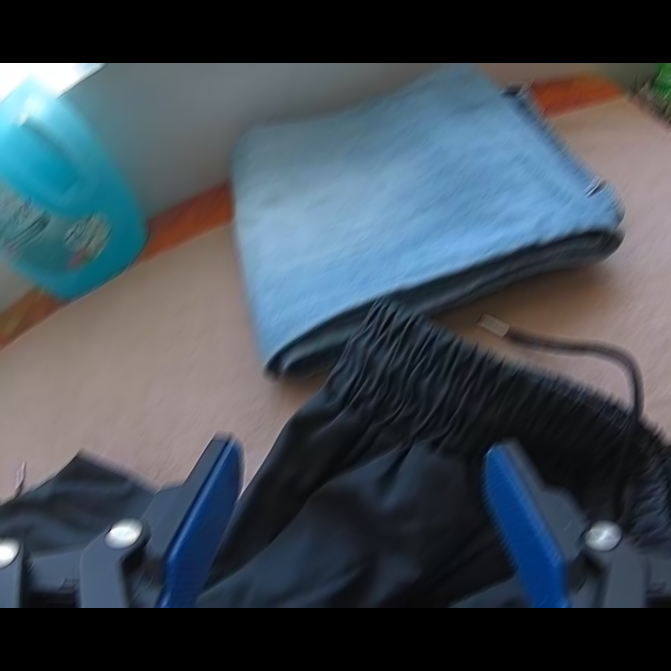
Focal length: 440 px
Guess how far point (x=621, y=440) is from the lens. ~15.7 cm
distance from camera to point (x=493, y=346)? ~27.0 cm
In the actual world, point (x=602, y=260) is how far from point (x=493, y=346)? ~11.4 cm
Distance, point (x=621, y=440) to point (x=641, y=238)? ~20.9 cm
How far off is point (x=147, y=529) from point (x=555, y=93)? ~53.7 cm
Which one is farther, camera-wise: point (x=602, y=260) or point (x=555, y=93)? Point (x=555, y=93)
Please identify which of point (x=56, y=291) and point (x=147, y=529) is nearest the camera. Point (x=147, y=529)
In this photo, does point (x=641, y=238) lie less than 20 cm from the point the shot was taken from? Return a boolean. False
